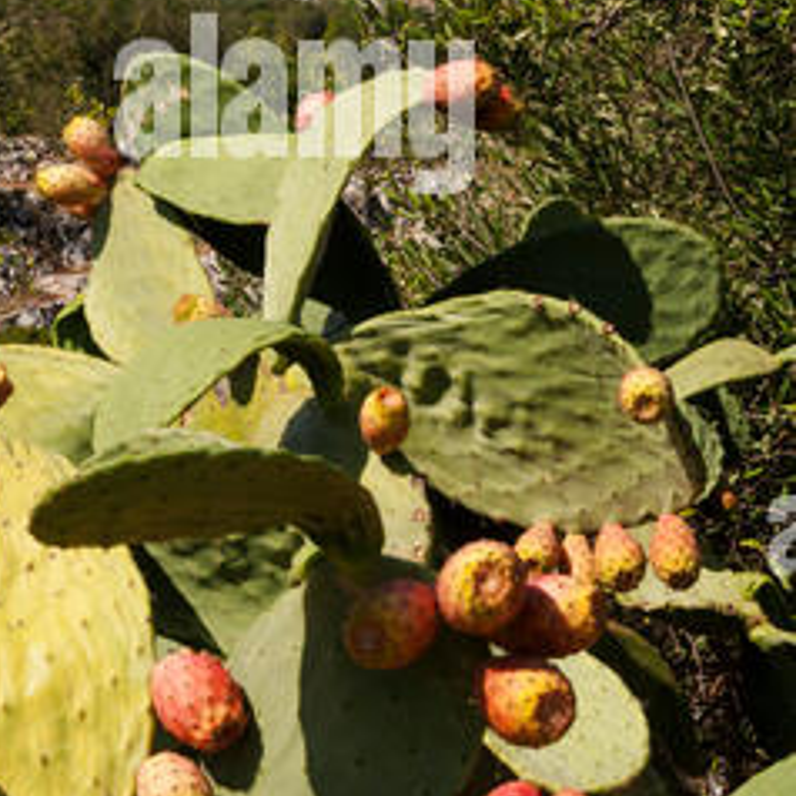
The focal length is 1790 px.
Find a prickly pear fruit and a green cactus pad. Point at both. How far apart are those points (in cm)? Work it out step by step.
Prickly pear fruit: pixel (556, 617), depth ≈ 100.2 cm
Green cactus pad: pixel (18, 647), depth ≈ 102.8 cm
Gap in the image plane ≈ 30.6 cm
Depth gap = 102.8 - 100.2 = 2.6 cm
Total distance = sqrt(gap in the image plane^2 + depth gap^2) = sqrt(30.6^2 + 2.6^2) = 30.7 cm
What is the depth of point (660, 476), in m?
1.26
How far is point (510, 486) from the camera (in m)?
1.23
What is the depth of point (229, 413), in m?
1.33
